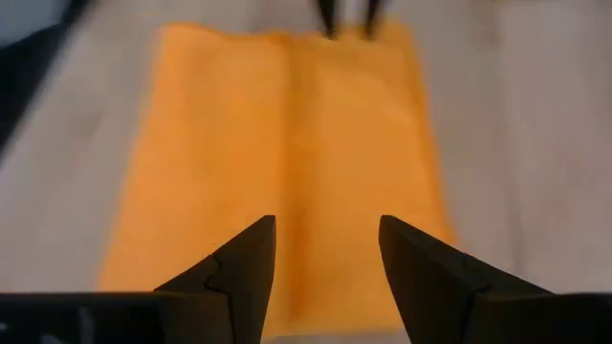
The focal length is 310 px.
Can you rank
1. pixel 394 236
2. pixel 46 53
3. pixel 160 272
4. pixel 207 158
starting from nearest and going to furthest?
1. pixel 394 236
2. pixel 160 272
3. pixel 207 158
4. pixel 46 53

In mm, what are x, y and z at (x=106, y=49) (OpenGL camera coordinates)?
(-157, 100, -246)

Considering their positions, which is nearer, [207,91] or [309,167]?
[309,167]

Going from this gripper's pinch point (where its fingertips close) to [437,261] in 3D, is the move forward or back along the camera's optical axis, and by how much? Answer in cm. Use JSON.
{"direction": "back", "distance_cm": 3.8}

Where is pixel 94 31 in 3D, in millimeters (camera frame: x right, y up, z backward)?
(-174, 119, -255)

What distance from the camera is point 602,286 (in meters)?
0.154

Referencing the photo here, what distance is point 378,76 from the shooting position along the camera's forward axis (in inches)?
8.36

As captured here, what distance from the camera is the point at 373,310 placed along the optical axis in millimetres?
156

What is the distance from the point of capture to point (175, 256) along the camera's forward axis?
6.90 inches

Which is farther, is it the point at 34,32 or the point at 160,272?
the point at 34,32

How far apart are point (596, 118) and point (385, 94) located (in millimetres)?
129

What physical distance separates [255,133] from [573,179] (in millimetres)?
190

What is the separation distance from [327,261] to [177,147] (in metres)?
0.122

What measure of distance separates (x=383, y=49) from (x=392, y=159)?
0.088 meters

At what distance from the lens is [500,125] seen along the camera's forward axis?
0.632ft

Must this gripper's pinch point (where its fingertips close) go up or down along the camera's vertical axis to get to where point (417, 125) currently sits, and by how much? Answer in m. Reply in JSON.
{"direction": "up", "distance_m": 0.049}

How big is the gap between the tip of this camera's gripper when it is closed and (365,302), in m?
0.071

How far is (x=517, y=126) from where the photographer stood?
0.628ft

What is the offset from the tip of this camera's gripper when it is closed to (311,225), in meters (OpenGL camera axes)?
(-0.006, -0.010, -0.066)

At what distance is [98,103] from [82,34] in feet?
0.254

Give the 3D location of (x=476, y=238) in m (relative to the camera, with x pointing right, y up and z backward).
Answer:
(0.094, -0.035, -0.167)

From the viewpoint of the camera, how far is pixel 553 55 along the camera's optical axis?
21.0 cm

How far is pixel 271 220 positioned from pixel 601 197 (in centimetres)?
19.1

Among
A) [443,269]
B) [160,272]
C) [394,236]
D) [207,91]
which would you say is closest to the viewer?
[443,269]

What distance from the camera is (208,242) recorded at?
17.7 cm

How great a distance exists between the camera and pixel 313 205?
0.180 meters

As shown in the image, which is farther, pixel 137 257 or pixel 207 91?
pixel 207 91
